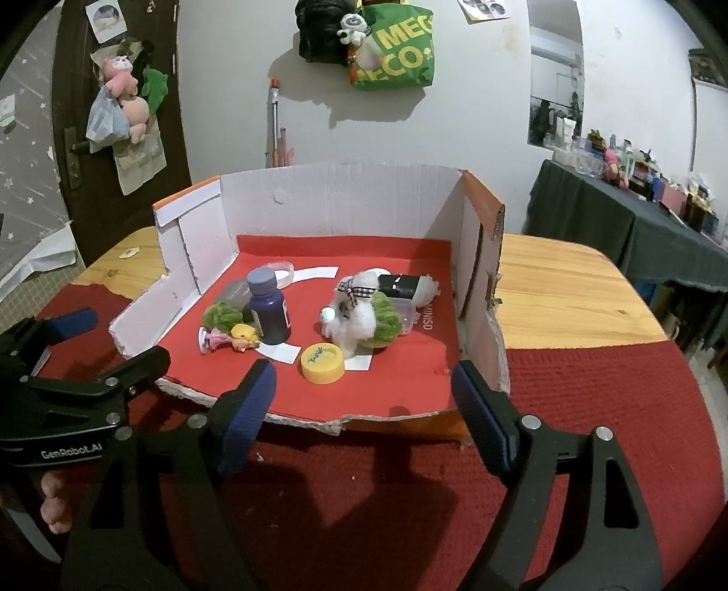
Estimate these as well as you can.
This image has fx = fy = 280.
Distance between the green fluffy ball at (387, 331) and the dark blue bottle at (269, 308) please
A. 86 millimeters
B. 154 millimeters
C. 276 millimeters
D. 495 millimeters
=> A
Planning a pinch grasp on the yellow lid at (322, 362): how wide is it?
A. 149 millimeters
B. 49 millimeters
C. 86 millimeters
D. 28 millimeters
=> D
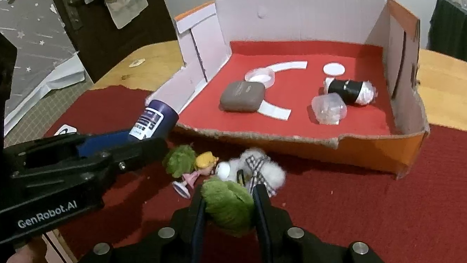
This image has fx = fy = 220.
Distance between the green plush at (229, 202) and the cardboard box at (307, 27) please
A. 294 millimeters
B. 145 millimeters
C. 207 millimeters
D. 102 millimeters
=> A
